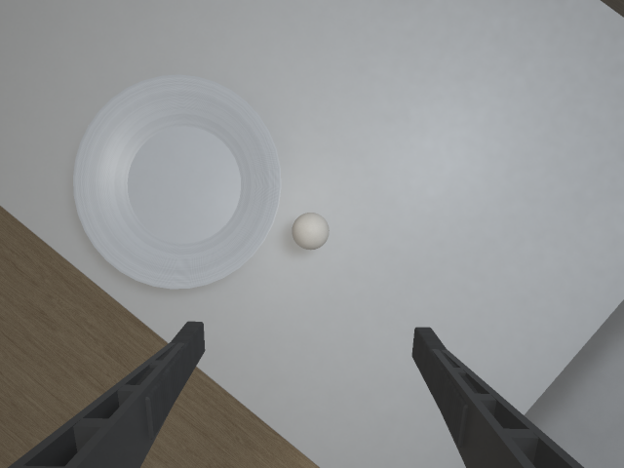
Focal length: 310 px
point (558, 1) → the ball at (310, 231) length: 389mm.
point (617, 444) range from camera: 290mm.
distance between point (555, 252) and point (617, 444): 189mm.
